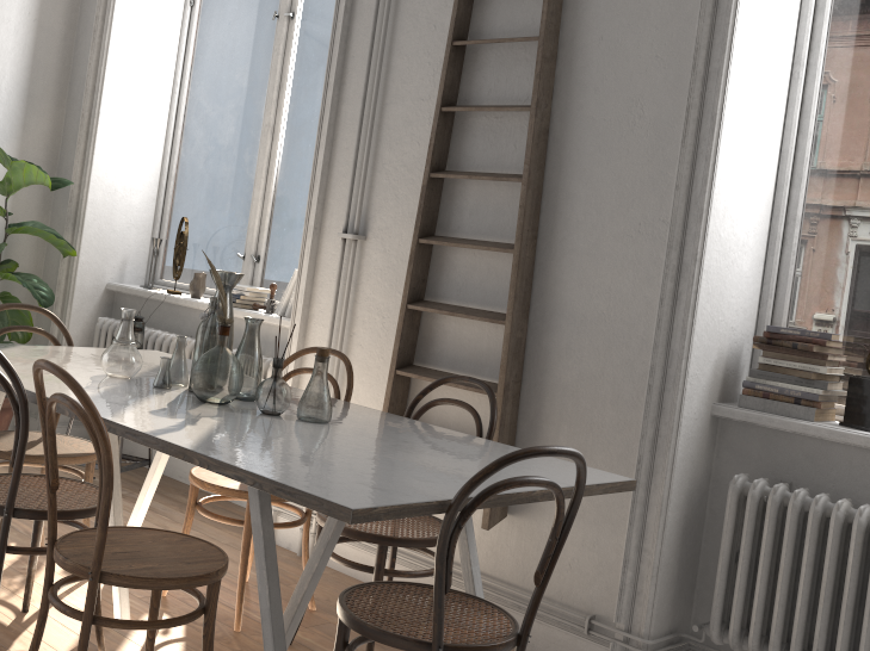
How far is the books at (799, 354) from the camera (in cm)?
347.4
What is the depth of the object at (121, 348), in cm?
340.6
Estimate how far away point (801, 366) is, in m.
3.46
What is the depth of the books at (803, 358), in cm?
346.9
